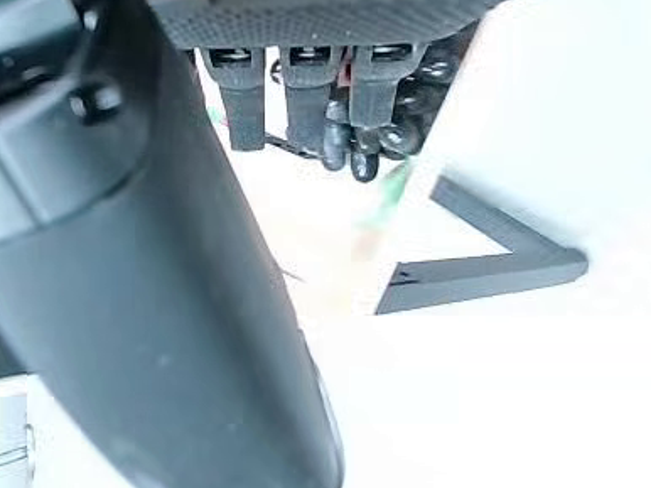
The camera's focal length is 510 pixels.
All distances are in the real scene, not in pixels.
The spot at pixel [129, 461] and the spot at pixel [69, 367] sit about two centimetres from each other.
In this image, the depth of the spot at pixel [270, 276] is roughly eight centimetres.
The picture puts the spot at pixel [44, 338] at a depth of six centimetres.
